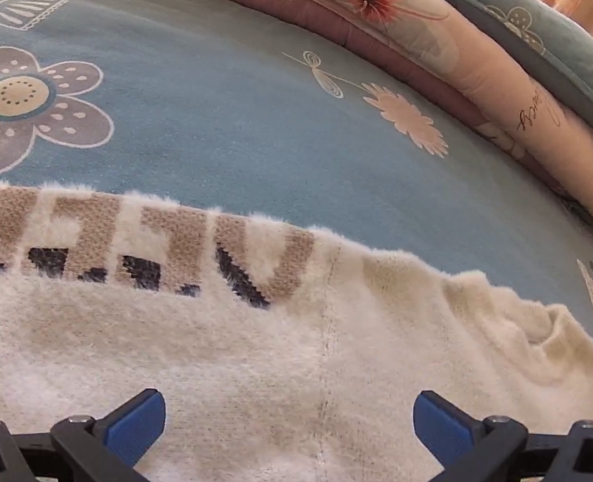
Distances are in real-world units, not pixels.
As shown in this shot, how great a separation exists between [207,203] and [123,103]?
4.73 inches

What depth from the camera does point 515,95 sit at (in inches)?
24.13

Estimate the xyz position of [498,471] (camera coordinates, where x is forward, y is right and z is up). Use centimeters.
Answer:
(6.6, 4.1, -4.5)

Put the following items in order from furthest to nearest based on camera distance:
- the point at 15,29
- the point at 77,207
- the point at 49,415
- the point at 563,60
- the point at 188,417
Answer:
the point at 563,60 → the point at 15,29 → the point at 77,207 → the point at 188,417 → the point at 49,415

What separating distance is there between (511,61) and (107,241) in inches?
28.62

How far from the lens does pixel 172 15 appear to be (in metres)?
0.448

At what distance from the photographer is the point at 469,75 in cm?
60.8

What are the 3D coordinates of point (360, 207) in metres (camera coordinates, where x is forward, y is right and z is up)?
(0.334, 0.052, 0.028)

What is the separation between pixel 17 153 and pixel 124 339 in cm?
15.7

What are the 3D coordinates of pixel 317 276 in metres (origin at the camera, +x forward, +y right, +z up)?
(0.234, 0.012, -0.020)

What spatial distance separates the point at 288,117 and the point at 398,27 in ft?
1.145

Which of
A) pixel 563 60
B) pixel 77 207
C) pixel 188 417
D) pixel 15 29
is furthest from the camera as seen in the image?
pixel 563 60

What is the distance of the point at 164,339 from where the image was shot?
0.169 metres

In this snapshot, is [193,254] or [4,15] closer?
[193,254]

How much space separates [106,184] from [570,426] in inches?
15.69

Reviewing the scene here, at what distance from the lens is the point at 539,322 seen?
0.341m

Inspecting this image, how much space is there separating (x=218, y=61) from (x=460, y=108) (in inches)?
18.42

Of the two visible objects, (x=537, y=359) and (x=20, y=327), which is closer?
(x=20, y=327)

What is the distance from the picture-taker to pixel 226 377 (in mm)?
171

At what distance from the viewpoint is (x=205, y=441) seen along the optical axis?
0.145m

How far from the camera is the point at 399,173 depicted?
412 mm

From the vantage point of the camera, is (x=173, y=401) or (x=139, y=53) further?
(x=139, y=53)

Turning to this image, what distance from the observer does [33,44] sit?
0.296 metres
